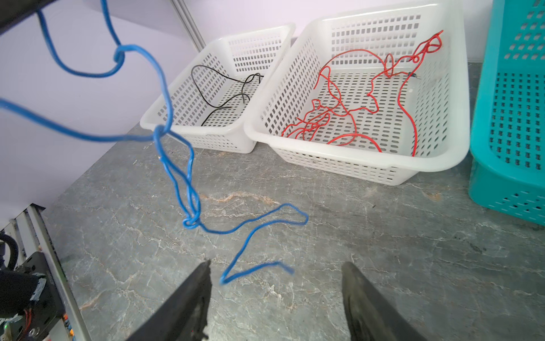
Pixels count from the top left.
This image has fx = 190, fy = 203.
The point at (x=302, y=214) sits 0.298 m from the camera.
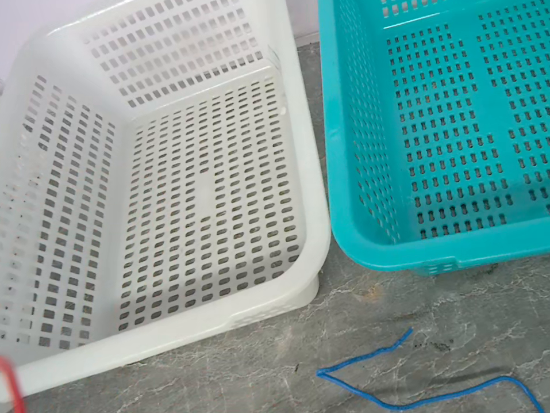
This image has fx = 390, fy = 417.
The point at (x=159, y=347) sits 0.217 m from the camera.
